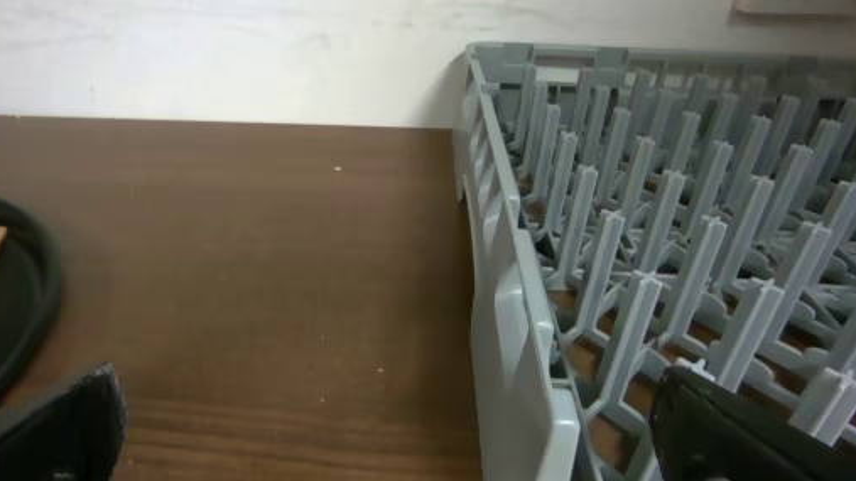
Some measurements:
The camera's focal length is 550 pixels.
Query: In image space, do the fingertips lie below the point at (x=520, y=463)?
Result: No.
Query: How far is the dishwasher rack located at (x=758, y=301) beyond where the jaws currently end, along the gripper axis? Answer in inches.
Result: 5.0 in.
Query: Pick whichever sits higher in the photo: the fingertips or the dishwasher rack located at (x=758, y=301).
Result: The dishwasher rack located at (x=758, y=301).
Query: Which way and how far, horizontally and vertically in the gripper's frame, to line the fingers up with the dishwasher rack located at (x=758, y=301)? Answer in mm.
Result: 166 mm right, 72 mm down.
